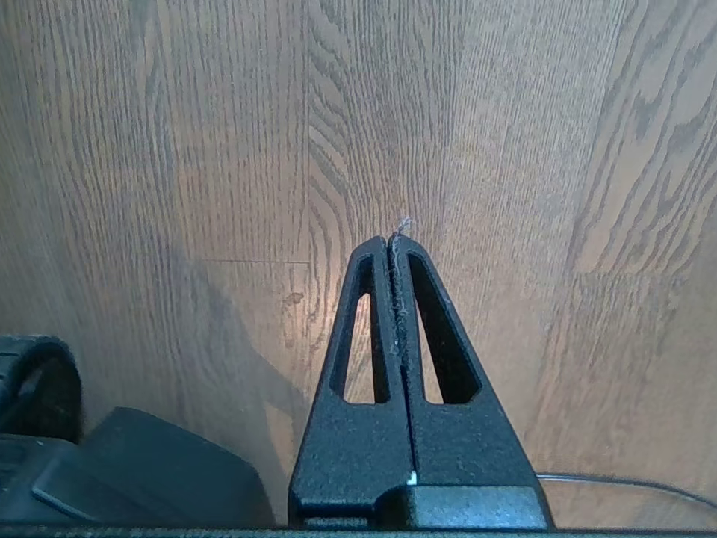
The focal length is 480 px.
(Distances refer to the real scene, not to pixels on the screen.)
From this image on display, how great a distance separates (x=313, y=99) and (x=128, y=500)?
348mm

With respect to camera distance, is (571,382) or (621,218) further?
(571,382)

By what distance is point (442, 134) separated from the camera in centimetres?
42.0

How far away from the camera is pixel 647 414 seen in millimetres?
535

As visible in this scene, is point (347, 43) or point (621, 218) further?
point (621, 218)

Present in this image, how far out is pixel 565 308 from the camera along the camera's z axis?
1.579 feet

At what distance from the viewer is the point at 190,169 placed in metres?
0.434

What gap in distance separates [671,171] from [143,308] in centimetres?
52.1

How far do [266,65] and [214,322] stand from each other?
0.841ft

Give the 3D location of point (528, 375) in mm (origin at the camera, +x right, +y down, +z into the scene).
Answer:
(179, 113, 512)

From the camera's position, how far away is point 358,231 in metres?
0.455

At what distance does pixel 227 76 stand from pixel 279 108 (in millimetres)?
50

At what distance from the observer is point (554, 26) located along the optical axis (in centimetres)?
38.6

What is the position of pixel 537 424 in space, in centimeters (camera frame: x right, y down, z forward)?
(19.8, 17.3, 53.6)

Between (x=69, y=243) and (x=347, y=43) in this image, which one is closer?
(x=347, y=43)

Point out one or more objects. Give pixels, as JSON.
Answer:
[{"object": "thin cable", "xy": [653, 486]}]

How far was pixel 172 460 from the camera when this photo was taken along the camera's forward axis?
0.462 m

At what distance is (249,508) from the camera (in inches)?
19.72
